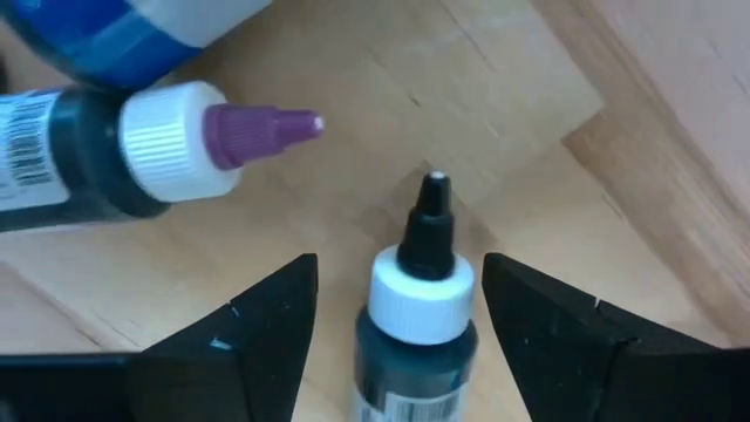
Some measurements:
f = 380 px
### Please find the distance between the bottle seen at x=417, y=340 and the gripper's fingertips. Round it.
2 cm

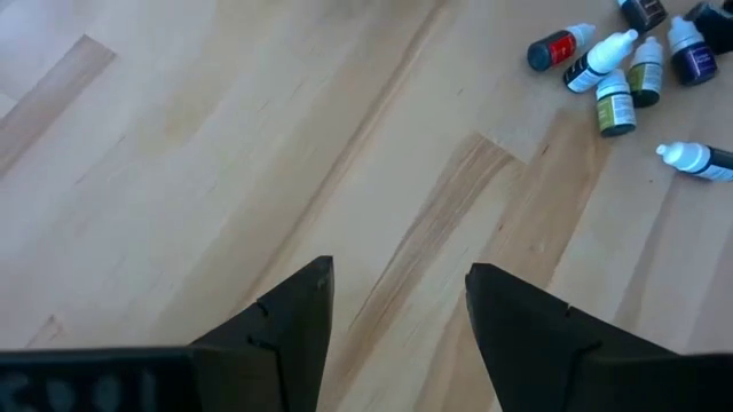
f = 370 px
### Please find the distance between the food coloring bottle seen at x=693, y=58 and the gripper's fingertips. Round it.
28 cm

